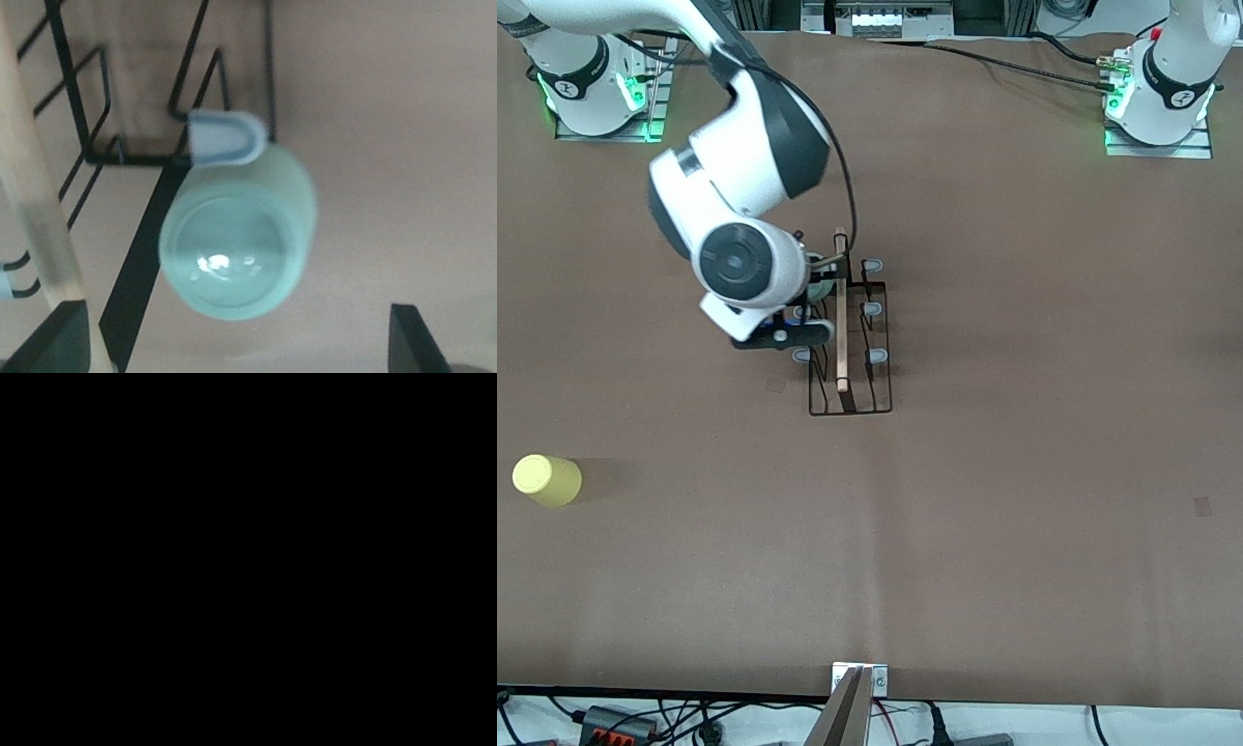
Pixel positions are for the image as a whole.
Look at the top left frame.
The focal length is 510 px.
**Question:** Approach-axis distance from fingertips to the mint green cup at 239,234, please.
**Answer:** 3.8 centimetres more.

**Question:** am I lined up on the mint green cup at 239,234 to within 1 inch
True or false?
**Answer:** true

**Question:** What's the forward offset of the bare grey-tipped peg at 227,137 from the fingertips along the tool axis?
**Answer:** 1.0 centimetres more.

